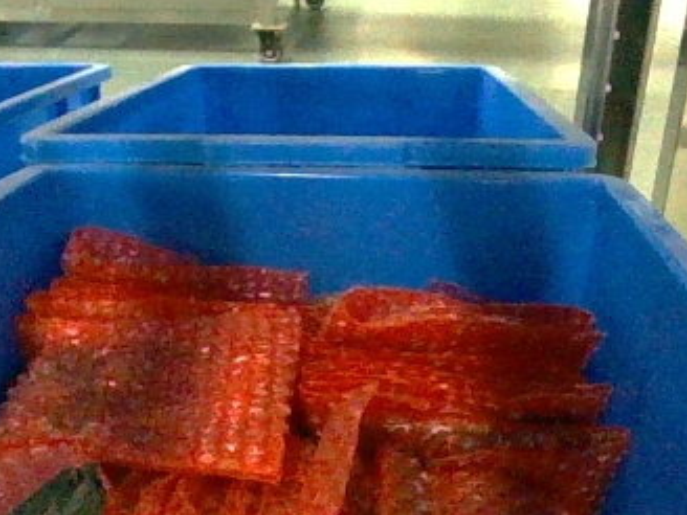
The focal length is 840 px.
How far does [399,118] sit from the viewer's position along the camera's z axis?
954 millimetres

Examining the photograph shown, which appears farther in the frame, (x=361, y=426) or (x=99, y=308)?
(x=99, y=308)

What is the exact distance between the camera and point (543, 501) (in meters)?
0.377

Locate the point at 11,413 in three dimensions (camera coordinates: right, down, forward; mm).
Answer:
(-151, 71, 380)

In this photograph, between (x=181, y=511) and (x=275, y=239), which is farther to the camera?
(x=275, y=239)

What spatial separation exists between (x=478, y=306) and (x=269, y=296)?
0.382 ft

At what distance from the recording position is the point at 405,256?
1.671 ft

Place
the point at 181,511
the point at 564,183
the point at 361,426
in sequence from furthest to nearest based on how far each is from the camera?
the point at 564,183 → the point at 361,426 → the point at 181,511

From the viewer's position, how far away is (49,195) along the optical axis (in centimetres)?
49.5

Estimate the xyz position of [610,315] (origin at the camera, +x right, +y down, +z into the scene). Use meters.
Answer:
(0.135, 0.030, 0.423)

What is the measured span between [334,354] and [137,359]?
0.096 m

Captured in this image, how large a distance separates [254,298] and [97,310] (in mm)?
84

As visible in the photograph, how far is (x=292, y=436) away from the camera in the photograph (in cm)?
37.6

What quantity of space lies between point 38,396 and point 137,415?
55 millimetres

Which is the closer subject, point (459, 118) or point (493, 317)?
point (493, 317)

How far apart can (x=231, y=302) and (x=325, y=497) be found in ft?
0.532

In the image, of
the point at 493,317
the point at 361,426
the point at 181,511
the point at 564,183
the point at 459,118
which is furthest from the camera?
the point at 459,118

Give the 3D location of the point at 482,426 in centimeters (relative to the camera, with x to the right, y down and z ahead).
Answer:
(6.5, 8.0, 39.1)

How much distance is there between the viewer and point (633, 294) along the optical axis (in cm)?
39.1

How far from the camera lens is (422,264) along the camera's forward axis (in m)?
0.511

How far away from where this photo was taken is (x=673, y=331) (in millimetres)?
335

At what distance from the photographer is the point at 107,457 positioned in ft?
1.118

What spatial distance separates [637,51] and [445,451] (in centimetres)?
48.7
